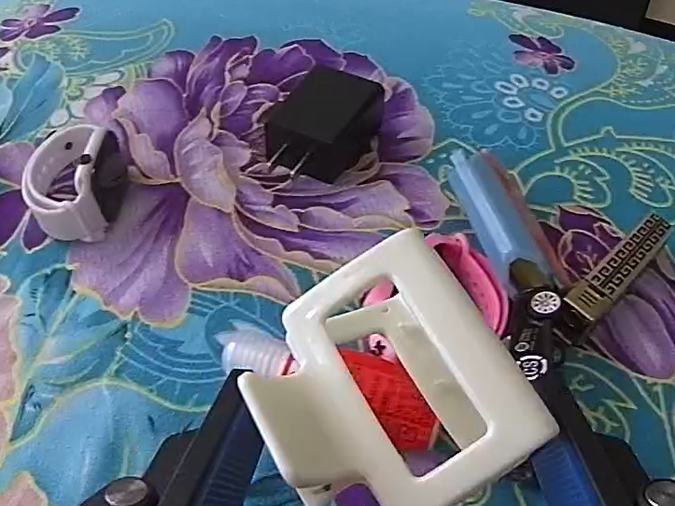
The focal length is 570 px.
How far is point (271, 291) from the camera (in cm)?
21.8
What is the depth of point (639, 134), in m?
0.311
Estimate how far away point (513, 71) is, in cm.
33.7
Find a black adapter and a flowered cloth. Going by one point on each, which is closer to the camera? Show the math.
Black adapter: pixel (319, 131), depth ≈ 25.4 cm
Flowered cloth: pixel (44, 345), depth ≈ 18.6 cm
Depths: 18.6 < 25.4
Answer: flowered cloth
